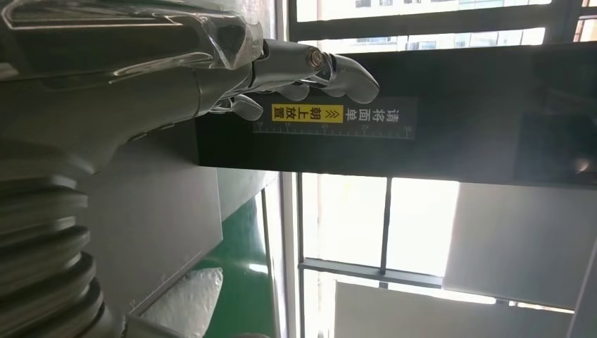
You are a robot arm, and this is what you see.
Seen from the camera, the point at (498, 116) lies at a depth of 0.275 metres.
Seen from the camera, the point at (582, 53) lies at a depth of 0.247 metres.
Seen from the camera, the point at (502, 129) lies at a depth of 0.277 metres.
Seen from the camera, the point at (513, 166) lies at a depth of 0.284 metres.
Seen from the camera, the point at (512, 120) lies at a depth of 0.273 metres.
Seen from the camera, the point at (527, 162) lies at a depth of 0.280 metres.
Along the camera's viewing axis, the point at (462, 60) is 0.270 metres out.
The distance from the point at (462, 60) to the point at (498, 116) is 0.061 metres.
